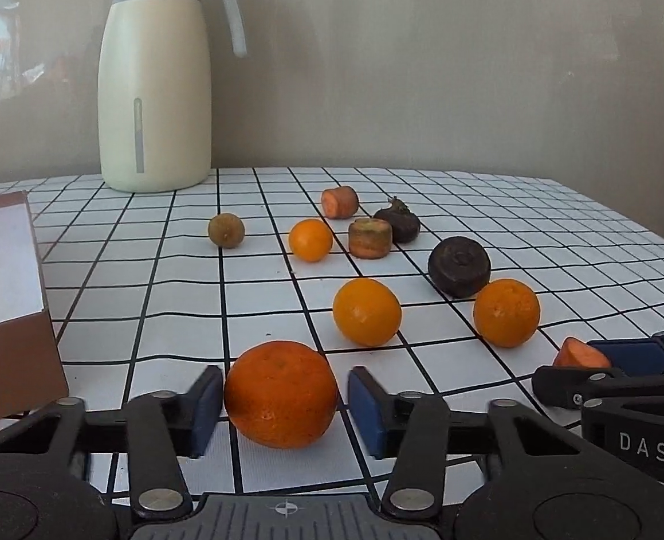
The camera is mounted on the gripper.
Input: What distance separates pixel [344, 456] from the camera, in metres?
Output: 0.155
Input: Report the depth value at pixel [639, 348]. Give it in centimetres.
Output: 16.7
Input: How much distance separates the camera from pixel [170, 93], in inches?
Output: 15.6
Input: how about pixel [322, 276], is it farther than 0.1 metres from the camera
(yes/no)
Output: Yes
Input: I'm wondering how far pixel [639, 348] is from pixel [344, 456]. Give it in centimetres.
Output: 15.0
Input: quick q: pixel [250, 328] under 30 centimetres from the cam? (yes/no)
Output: Yes
